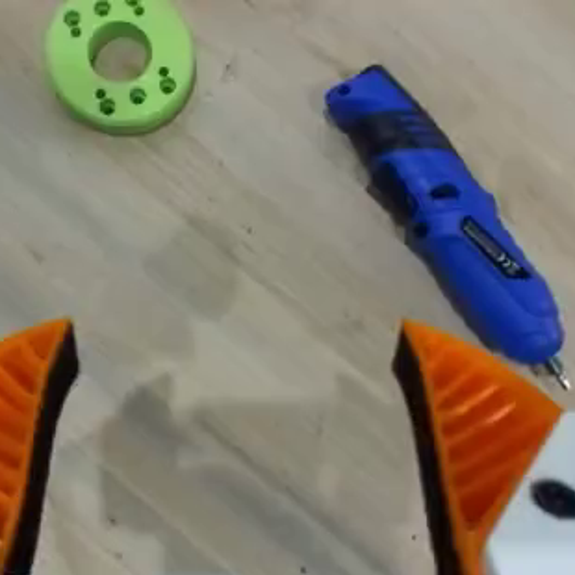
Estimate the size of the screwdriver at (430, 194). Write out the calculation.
Real size ~ 22.5 cm
Edges: (344, 81), (564, 370)
Apparent size = sqrt((564 - 344)**2 + (370 - 81)**2) = 363 px
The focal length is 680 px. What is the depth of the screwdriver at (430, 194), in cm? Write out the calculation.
Distance = focal length * real size / apparent size = 680 * 22.5 / 363 = 42.1 cm
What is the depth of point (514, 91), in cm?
43.9
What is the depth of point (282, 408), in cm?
41.5
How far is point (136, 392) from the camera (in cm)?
41.0
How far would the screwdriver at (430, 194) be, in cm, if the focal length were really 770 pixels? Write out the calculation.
Distance = focal length * real size / apparent size = 770 * 22.5 / 363 = 47.7 cm
